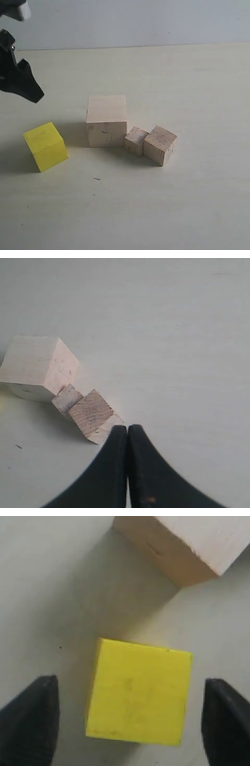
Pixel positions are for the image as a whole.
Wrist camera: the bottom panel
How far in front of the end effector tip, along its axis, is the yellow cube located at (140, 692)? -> Around 3.1 in.
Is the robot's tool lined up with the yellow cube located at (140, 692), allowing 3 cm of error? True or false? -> False.
